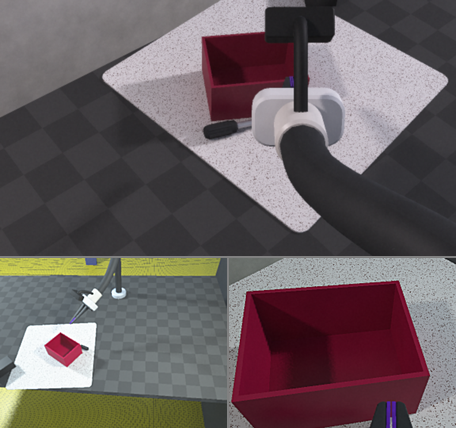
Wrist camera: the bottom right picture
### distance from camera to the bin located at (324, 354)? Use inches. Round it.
Somewhere near 12in.

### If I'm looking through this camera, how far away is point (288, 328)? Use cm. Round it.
It's 31cm away.

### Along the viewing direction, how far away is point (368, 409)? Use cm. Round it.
24cm.

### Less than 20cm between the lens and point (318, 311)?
No

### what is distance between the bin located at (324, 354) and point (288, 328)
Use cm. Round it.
Somewhere around 5cm.

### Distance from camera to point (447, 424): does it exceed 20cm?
Yes

